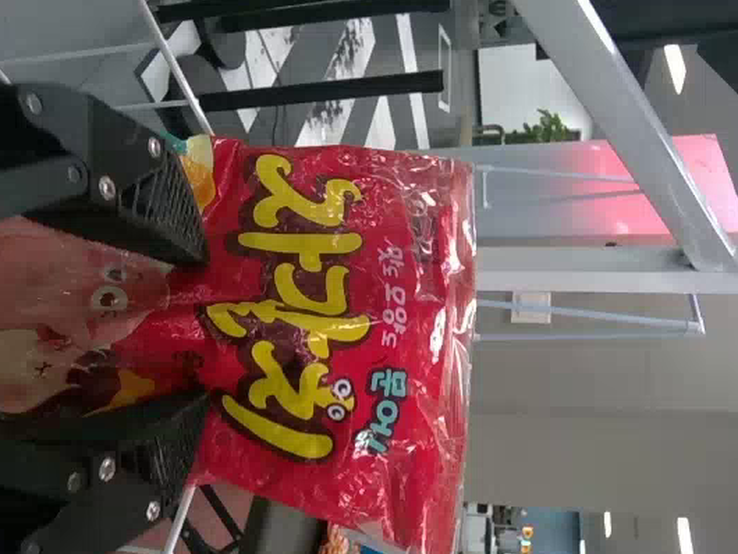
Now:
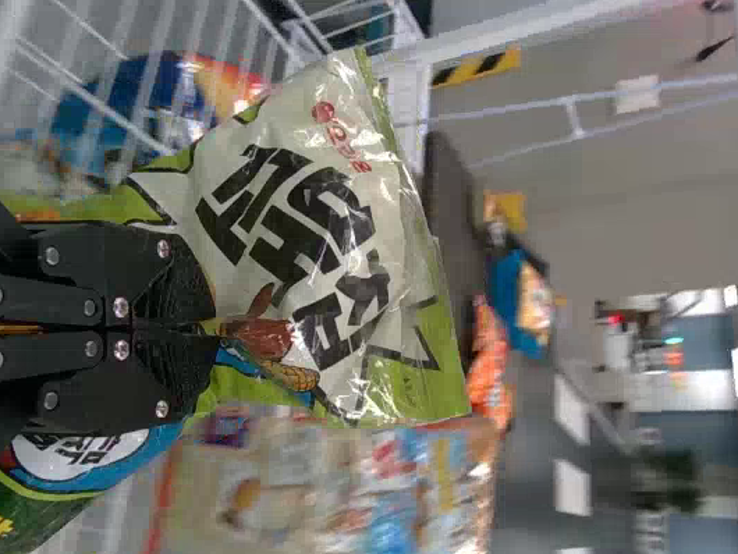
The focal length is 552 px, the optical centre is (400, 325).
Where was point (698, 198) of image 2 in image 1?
[579, 421]
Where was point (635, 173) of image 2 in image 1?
[521, 384]
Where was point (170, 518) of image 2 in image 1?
out of view
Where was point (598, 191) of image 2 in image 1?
[481, 394]
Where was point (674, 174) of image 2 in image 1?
[559, 394]
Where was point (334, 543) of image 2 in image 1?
out of view
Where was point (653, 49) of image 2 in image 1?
hidden
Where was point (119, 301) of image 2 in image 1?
moved
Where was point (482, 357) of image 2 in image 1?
out of view
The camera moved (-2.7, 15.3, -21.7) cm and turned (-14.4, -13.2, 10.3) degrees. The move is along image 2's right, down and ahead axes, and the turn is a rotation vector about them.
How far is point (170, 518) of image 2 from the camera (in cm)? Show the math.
In image 1: out of view, so can't triangulate
Estimated depth ≈ 30.9 cm
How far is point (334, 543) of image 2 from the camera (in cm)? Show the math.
In image 1: out of view, so can't triangulate
Estimated depth ≈ 29.2 cm
